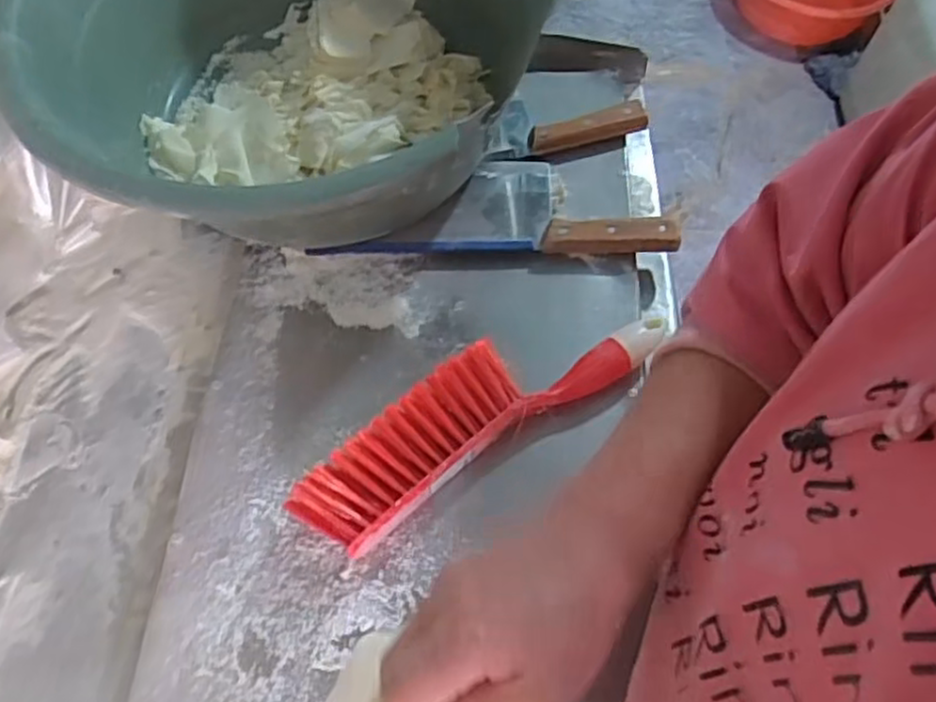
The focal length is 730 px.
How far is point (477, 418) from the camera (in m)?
0.527
